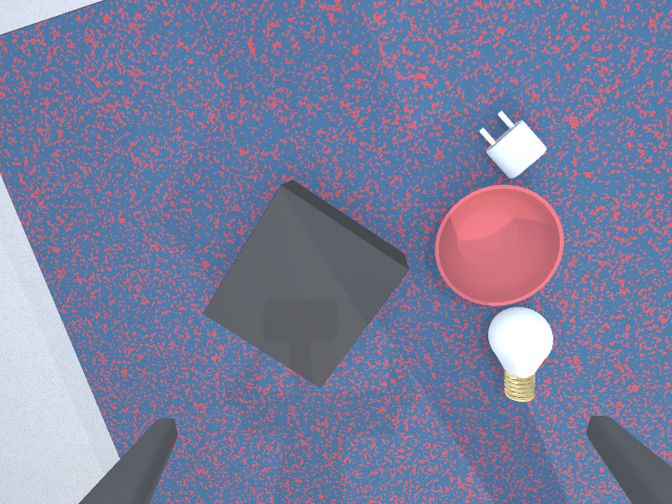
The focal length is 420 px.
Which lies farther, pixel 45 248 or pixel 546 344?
pixel 45 248

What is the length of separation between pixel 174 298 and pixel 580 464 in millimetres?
443

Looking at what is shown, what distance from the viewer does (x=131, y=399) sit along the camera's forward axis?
1.490 ft

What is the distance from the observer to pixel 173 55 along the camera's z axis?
14.28 inches

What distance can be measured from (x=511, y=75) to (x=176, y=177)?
305mm

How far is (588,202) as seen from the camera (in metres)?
0.361

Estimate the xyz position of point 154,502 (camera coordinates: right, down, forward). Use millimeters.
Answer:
(-211, 291, 487)

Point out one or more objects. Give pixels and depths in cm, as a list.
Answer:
- bowl (499,245): 37.3 cm
- charger (515,147): 34.0 cm
- box (306,282): 34.8 cm
- bulb (520,349): 34.6 cm

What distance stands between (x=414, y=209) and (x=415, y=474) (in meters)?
0.283

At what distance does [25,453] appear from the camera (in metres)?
1.523

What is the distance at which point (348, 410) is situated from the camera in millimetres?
433

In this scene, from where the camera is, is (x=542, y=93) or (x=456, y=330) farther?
(x=456, y=330)

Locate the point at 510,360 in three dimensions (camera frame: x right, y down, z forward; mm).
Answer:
(149, 92, 356)

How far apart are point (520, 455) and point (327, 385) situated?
210mm

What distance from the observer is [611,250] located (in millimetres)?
370

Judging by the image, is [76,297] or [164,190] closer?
[164,190]

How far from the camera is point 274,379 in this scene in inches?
17.02

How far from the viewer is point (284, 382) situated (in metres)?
0.432
